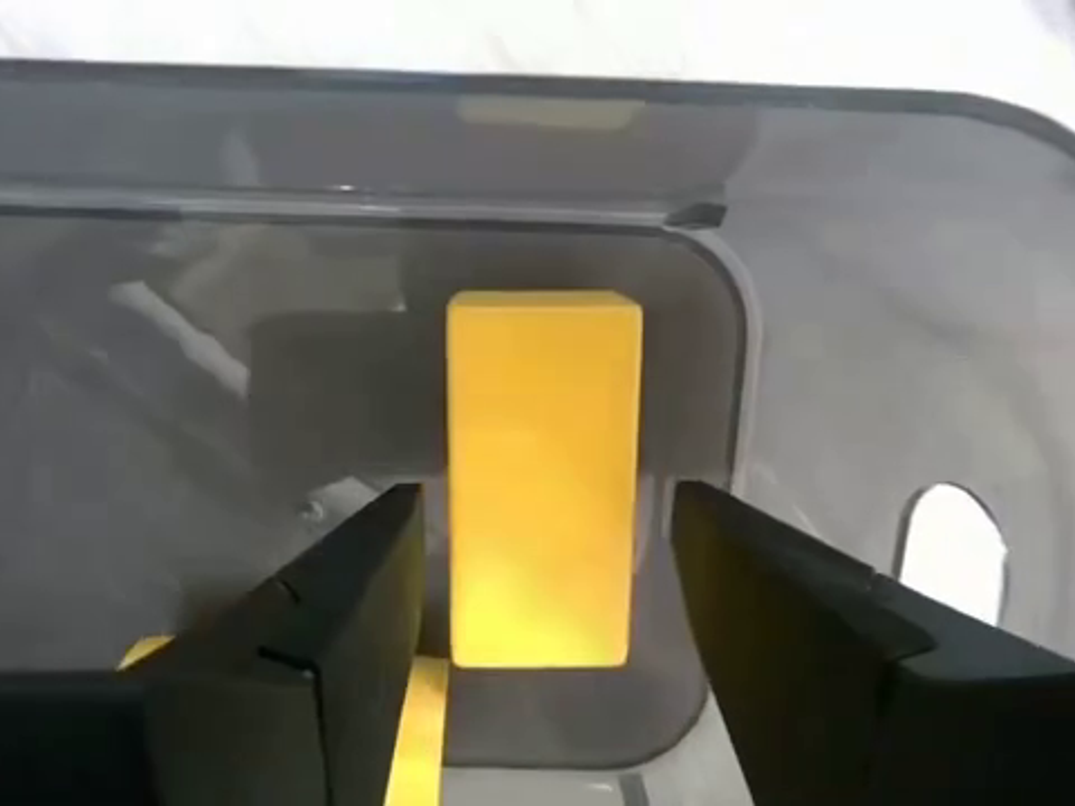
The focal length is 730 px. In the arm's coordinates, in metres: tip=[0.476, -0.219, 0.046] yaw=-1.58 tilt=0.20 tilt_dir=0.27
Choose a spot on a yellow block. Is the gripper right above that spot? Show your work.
Yellow block: pixel (543, 475)
Where the gripper would land: (565, 516)
Offset right in the image ≈ -0.004 m
Offset up in the image ≈ 0.007 m
Image right, in the arm's axes = (cos(yaw), sin(yaw)) = (cos(-1.58), sin(-1.58)) = (-0.009, -1.000)
Image up, in the arm's axes = (-sin(yaw), cos(yaw)) = (1.000, -0.009)
Move = offset right × image right + offset up × image up = -0.004 × (-0.009, -1.000) + 0.007 × (1.000, -0.009) = (0.007, 0.004) m
Goal = tip + move = (0.476, -0.219) + (0.007, 0.004) = (0.483, -0.215) m
Distance to move = √(0.007² + 0.004²) = 0.008 m
Lined up (within 0.02 m)? 0.008 < 0.02, so yes
